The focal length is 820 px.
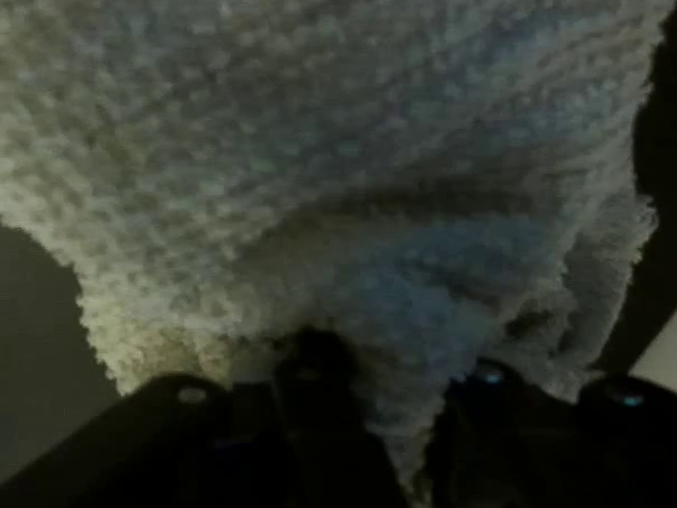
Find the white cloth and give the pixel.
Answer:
(197, 62)

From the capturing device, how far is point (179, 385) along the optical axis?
0.12m

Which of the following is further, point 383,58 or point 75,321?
point 75,321

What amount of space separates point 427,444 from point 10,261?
9.2cm

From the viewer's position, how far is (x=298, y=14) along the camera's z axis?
0.369 ft

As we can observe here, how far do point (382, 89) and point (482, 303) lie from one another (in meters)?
0.04

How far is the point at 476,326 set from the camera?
138 millimetres

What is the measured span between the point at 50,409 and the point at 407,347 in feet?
0.36

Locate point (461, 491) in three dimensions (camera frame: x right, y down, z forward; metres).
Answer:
(0.017, 0.035, 0.126)

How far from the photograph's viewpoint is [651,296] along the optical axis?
227mm

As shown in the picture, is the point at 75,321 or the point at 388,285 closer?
the point at 388,285

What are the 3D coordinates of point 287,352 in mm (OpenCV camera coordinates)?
(-8, 16, 132)

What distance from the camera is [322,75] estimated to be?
118 mm

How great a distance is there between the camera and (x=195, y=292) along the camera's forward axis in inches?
5.20

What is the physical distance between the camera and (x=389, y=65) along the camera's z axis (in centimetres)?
12.1

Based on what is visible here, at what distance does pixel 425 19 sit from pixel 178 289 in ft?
0.18

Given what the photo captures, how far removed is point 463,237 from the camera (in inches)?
5.41
